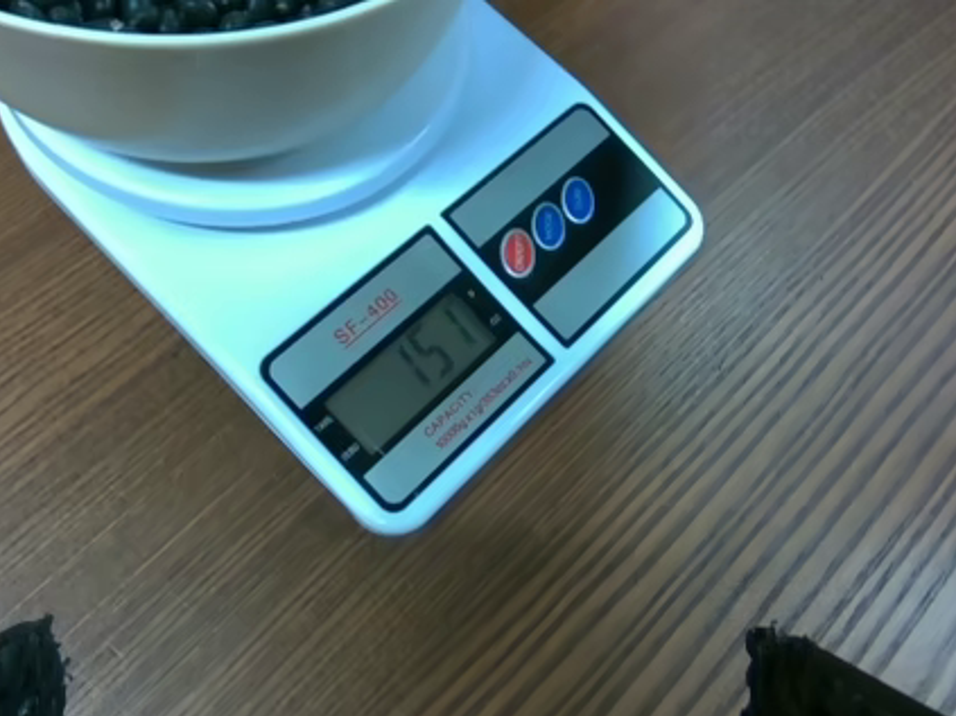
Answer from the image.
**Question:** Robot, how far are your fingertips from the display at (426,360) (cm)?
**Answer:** about 12.4 cm

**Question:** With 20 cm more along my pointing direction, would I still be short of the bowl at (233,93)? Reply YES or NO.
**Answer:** NO

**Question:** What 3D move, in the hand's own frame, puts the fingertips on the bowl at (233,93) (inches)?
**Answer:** left by 1.5 in, up by 2.5 in, forward by 3.6 in

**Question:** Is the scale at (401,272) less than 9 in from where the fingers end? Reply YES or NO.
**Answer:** YES

